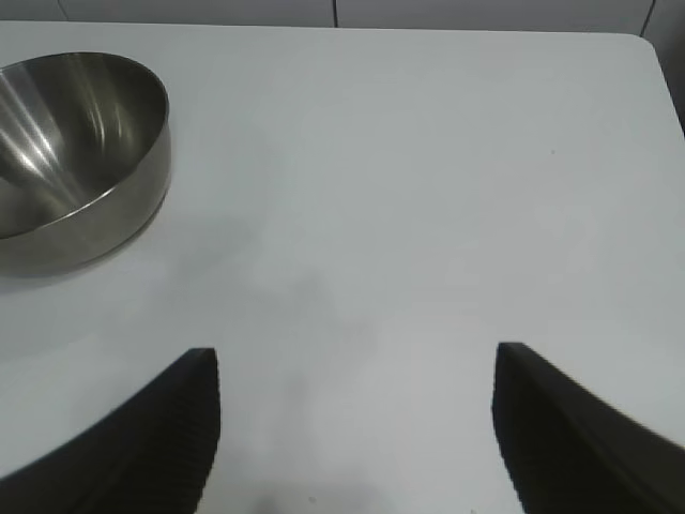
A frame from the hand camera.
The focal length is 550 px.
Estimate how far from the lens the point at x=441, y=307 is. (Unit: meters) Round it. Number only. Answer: 0.34
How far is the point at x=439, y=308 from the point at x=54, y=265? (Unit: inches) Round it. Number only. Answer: 9
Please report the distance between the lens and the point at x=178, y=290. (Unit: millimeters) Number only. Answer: 346
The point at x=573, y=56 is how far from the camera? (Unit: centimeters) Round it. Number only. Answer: 53
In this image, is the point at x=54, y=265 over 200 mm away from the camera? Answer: Yes.
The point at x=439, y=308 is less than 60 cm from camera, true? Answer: Yes.
